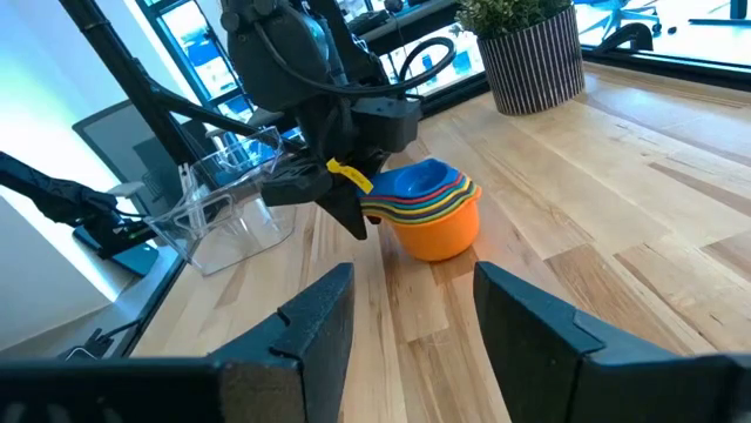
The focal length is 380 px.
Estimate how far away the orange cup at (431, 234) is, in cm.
35.6
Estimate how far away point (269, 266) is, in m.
0.485
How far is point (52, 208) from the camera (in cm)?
74.2
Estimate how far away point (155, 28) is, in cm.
314.0
